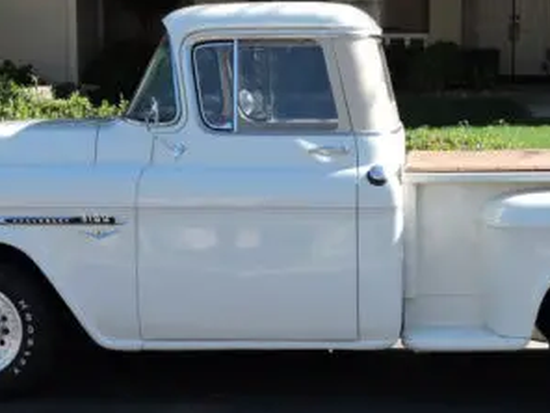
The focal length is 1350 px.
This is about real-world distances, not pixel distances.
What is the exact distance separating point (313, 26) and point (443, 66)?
15158 mm

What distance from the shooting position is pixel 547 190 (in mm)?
6784

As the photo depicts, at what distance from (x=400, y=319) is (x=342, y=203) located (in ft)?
2.18

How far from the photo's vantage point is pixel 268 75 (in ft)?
23.2

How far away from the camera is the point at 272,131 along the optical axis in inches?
275

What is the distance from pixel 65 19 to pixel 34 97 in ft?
17.5

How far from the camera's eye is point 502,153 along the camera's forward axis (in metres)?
7.98

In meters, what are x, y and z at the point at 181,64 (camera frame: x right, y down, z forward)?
(-0.48, -0.73, 7.08)

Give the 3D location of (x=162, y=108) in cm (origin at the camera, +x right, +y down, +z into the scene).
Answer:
(-58, -51, 712)

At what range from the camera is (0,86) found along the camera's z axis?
15215 millimetres

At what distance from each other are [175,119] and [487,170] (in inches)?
64.0

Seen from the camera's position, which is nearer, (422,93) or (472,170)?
(472,170)

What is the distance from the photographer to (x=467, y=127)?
55.5 feet

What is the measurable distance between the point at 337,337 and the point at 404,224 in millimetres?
674

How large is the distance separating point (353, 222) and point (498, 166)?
84cm

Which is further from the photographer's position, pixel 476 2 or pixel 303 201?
pixel 476 2

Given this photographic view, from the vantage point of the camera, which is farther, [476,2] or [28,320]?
[476,2]

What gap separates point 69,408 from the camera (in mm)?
7233

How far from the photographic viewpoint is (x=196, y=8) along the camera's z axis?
7357 millimetres

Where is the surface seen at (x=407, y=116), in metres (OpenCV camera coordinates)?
(1.82, -1.24, 18.58)

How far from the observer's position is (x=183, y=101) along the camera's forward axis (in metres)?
7.06
